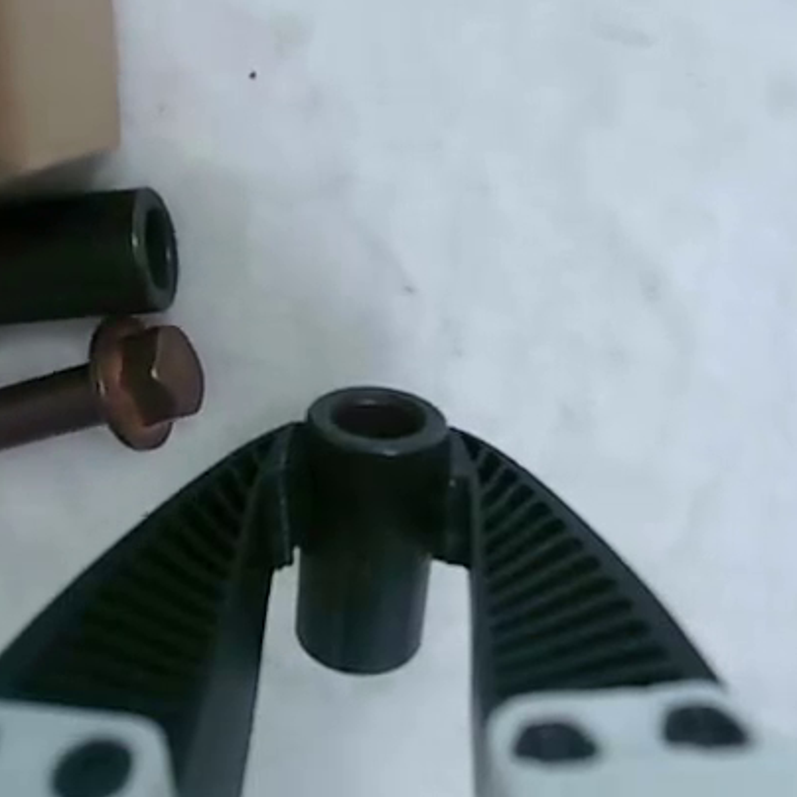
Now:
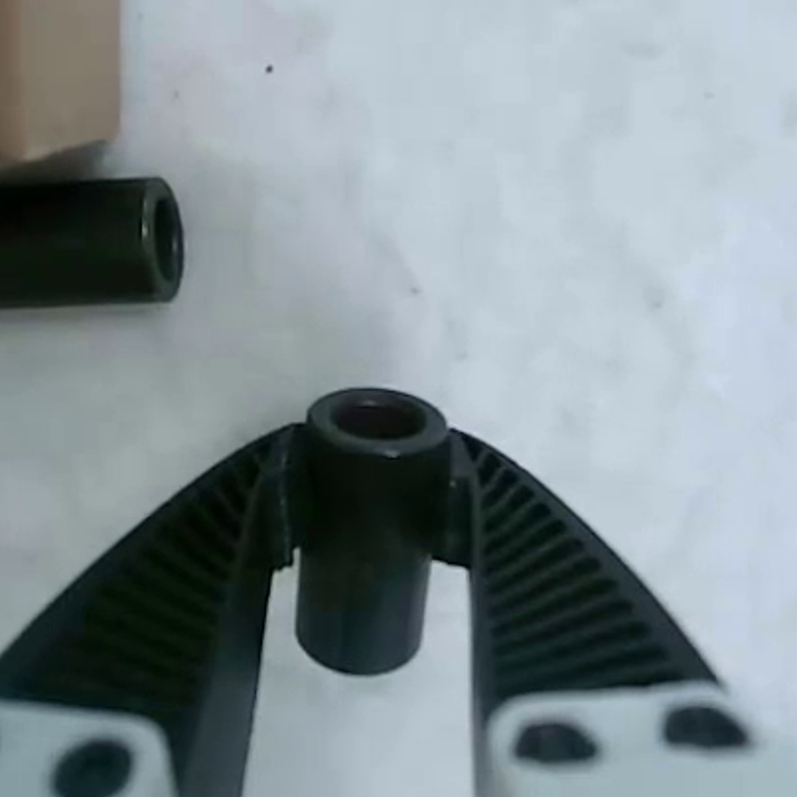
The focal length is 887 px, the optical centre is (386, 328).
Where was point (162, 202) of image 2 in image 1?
[153, 212]
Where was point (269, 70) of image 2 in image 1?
[252, 76]
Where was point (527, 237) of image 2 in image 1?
[518, 233]
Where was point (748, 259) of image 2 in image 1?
[743, 246]
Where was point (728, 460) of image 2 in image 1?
[731, 450]
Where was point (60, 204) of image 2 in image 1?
[52, 217]
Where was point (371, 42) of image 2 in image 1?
[354, 44]
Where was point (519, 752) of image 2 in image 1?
on the gripper
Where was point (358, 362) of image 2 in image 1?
[355, 363]
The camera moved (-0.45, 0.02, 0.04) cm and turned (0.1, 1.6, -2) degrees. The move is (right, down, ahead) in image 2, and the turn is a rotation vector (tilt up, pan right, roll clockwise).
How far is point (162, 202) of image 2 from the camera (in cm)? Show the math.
In image 1: (153, 212)
Lens distortion: small
With the camera's turn undone = (153, 212) rotated by (-0.1, -1.6, 2) degrees = (131, 204)
Shift in x = 131 - 162 = -31 px
Pixels from centre = 131 - 386 = -255 px
Depth = (focal length * move right - pixels from centre * move ahead) / shift = (887 * (-0.45) - (-255) * 0.04) / (-31) = (-399.15 - (-10.2)) / (-31) = -388.95 / (-31) = 12.5 cm
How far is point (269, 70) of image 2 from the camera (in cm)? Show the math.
In image 1: (252, 76)
Lens distortion: small
With the camera's turn undone = (252, 76) rotated by (-0.1, -1.6, 2) degrees = (236, 72)
Shift in x = 236 - 269 = -33 px
Pixels from centre = 236 - 386 = -150 px
Depth = (focal length * move right - pixels from centre * move ahead) / shift = (887 * (-0.45) - (-150) * 0.04) / (-33) = (-399.15 - (-6)) / (-33) = -393.15 / (-33) = 11.9 cm
